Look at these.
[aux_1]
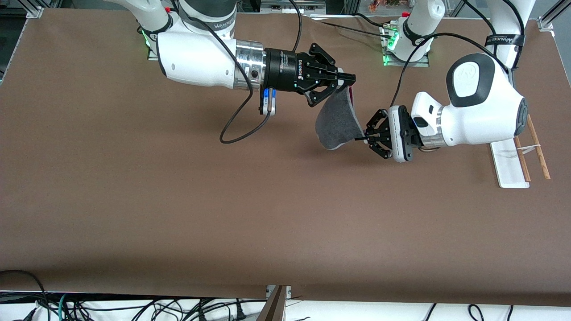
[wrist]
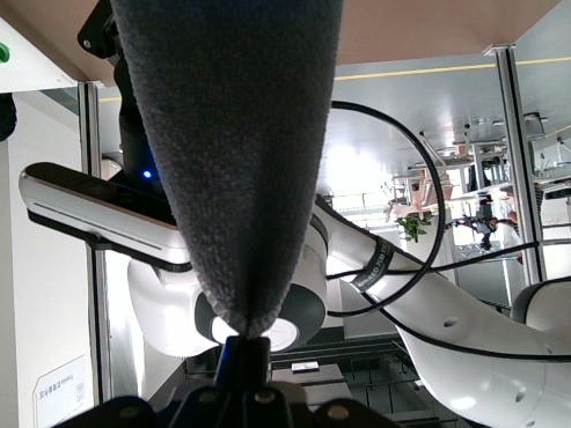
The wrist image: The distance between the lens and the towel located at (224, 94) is 0.125 metres.
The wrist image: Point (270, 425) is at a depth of 0.107 metres.
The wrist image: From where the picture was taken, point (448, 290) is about 0.459 metres away.
